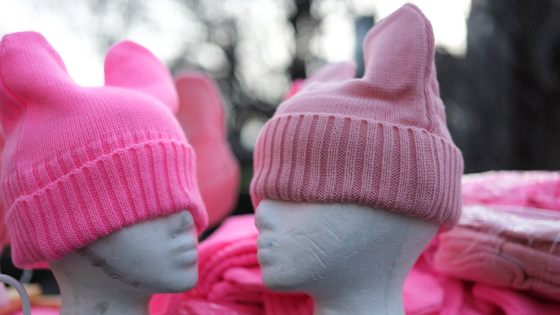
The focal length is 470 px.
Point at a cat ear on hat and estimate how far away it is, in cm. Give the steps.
Position in the image: (399, 51)
Edge pixels: (381, 95), (416, 7)
Size in pixels = √((416 − 381)² + (95 − 7)²) = 95 px
Real size ≈ 9.5 cm
Distance = focal length × real size / size in pixels = 470 × 9.5 / 95 = 47.0 cm
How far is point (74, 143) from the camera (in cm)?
46.2
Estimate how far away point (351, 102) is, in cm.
47.1
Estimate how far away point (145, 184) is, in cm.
47.3
